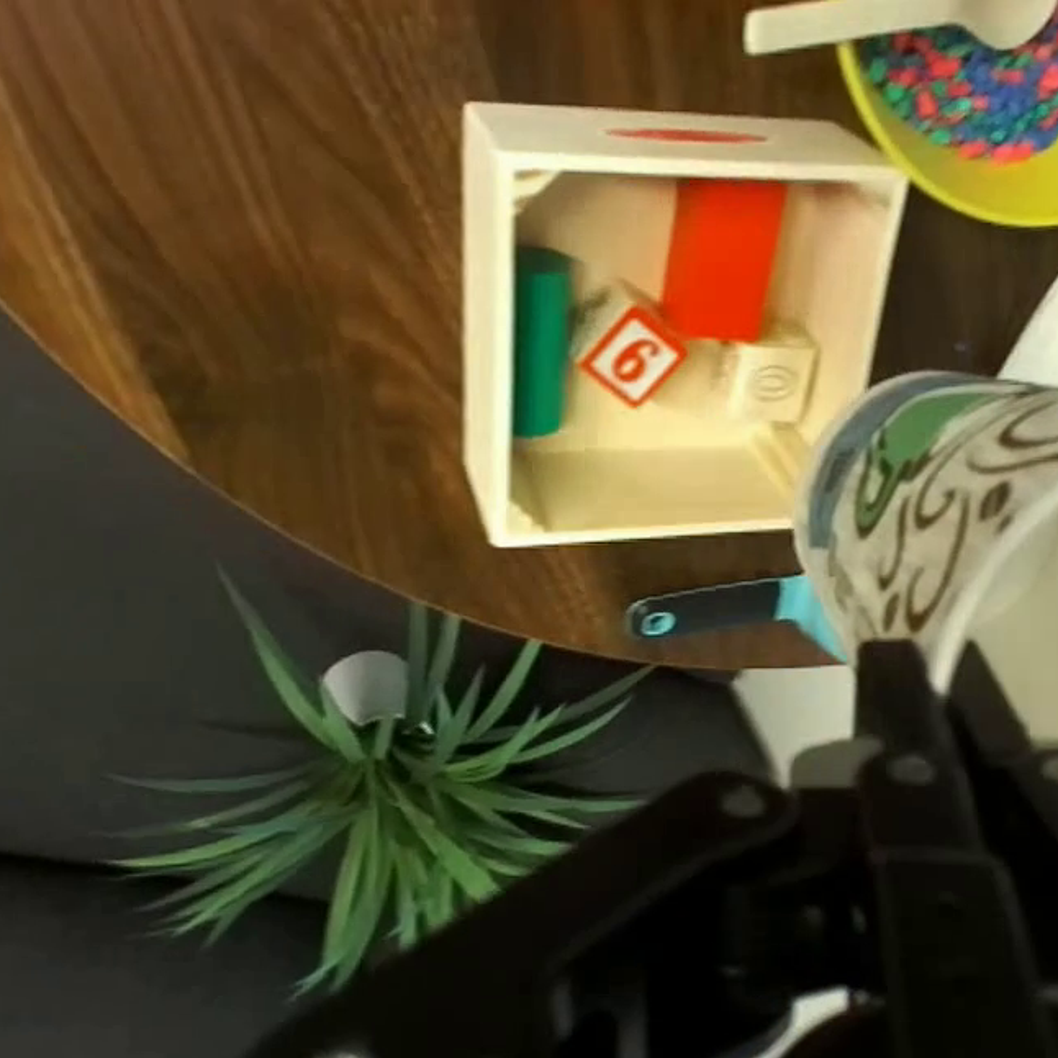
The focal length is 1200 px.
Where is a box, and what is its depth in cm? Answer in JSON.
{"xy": [657, 469], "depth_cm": 46.3}
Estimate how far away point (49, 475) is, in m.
1.075
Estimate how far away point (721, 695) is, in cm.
143.2
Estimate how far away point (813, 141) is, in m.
0.399
